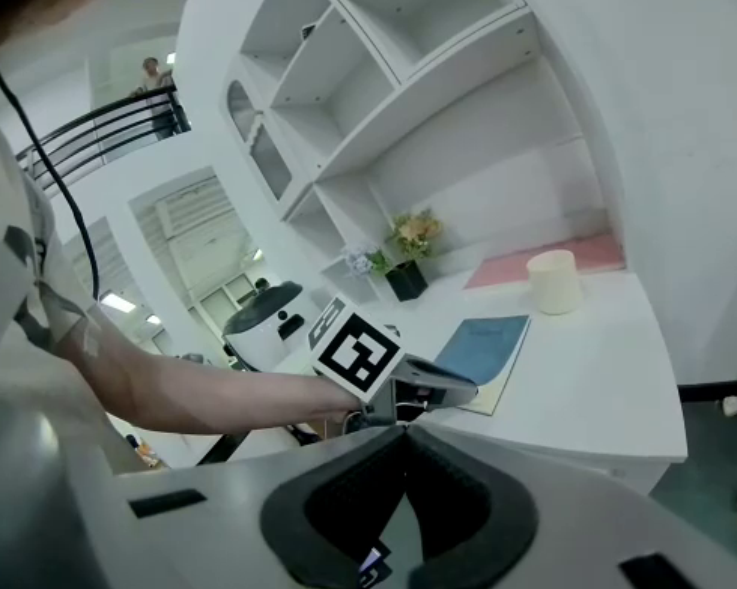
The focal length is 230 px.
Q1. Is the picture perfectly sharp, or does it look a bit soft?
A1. It looks a bit soft, without much fine detail.

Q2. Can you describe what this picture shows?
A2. A tilted wide-angle view over a gripper shows a person's arm reaching with a device bearing a black and white marker toward a blue booklet on a white desk, with shelves, a small potted plant and a cream cylinder nearby.

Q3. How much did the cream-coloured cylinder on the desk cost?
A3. I can't tell its price from a photo.

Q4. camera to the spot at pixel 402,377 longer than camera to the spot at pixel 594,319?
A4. No.

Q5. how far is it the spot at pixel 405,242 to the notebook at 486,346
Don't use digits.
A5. Five hundred fourteen millimetres.

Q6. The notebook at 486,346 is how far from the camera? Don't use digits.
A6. Three hundred forty-five millimetres.

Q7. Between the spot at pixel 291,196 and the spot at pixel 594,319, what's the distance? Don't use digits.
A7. Nine hundred twenty-two millimetres.

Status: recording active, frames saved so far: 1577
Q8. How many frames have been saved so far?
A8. 1577 frames

